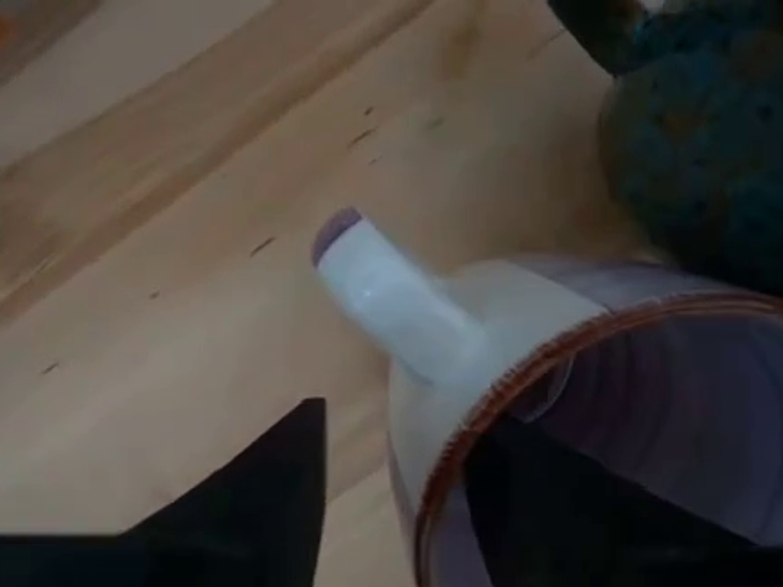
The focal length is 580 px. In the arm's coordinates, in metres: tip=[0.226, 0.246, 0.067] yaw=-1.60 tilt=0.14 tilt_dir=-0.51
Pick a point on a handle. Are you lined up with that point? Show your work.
Handle: pixel (388, 295)
Going straight down, the gripper lands at: (403, 429)
Error right in the picture: about -0.004 m
Error up in the picture: about 0.026 m
Picture right, in the arm's axes = (cos(yaw), sin(yaw)) = (cos(-1.60), sin(-1.60)) = (-0.029, -1.000)
Picture up, in the arm's axes = (-sin(yaw), cos(yaw)) = (1.000, -0.029)
Move = error right * picture right + error up * picture up = -0.004 * (-0.029, -1.000) + 0.026 * (1.000, -0.029) = (0.026, 0.003) m
Target = tip + move = (0.226, 0.246) + (0.026, 0.003) = (0.252, 0.249) m
Distance to move = sqrt(0.026^2 + 0.003^2) = 0.026 m
Lined up (within 0.02 m)? 0.026 >= 0.02, so no
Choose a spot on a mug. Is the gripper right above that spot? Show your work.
Mug: pixel (679, 374)
Going straight down, the gripper lands at: (403, 429)
Error right in the picture: about 0.068 m
Error up in the picture: about 0.002 m
Picture right, in the arm's axes = (cos(yaw), sin(yaw)) = (cos(-1.60), sin(-1.60)) = (-0.029, -1.000)
Picture up, in the arm's axes = (-sin(yaw), cos(yaw)) = (1.000, -0.029)
Move = error right * picture right + error up * picture up = 0.068 * (-0.029, -1.000) + 0.002 * (1.000, -0.029) = (0.000, -0.068) m
Target = tip + move = (0.226, 0.246) + (0.000, -0.068) = (0.226, 0.178) m
Distance to move = sqrt(0.000^2 + (-0.068)^2) = 0.068 m
Lined up (within 0.02 m)? 0.068 >= 0.02, so no
